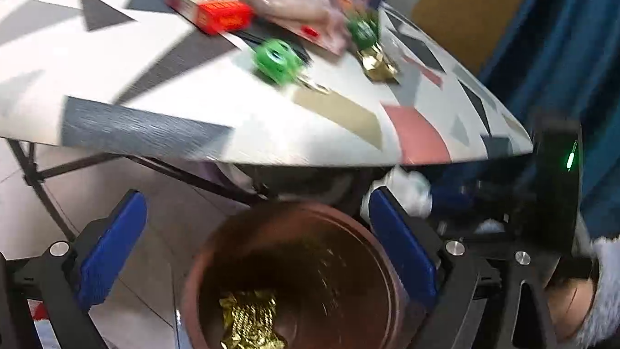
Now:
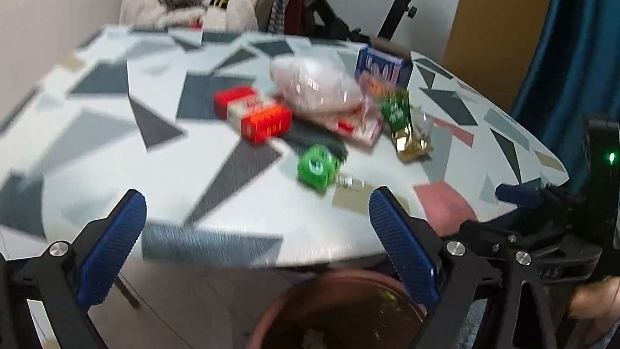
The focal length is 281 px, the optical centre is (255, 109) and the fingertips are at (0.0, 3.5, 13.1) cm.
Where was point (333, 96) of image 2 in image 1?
out of view
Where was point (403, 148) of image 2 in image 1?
[371, 66]
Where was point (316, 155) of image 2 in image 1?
[277, 46]
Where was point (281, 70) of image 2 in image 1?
out of view
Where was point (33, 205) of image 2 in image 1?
out of view
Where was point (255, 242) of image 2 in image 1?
[197, 129]
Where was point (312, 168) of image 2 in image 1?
[271, 56]
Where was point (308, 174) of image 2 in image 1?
[266, 63]
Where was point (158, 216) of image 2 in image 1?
[85, 93]
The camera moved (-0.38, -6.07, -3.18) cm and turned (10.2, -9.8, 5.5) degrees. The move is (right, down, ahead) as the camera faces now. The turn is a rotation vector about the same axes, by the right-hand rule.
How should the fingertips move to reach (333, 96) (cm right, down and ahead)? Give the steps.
Match in image 1: out of view, so can't triangulate
Estimated depth: about 32.9 cm
Right of the camera: about 9.4 cm
Down from the camera: about -1.7 cm
From the fingertips = (right, down, depth) - fingertips = (9.4, -1.7, 32.9) - (0.0, 3.5, 13.1) = (9.4, -5.2, 19.8) cm
Between the fingers? no
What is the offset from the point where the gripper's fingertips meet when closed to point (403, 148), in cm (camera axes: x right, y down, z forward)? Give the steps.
Match in image 1: (371, 66)
Lens distortion: too large to triangulate
Estimated depth: about 31.3 cm
Right of the camera: about 18.4 cm
Down from the camera: about 4.7 cm
From the fingertips = (right, down, depth) - fingertips = (18.4, 4.7, 31.3) - (0.0, 3.5, 13.1) = (18.4, 1.2, 18.2) cm
Between the fingers? no
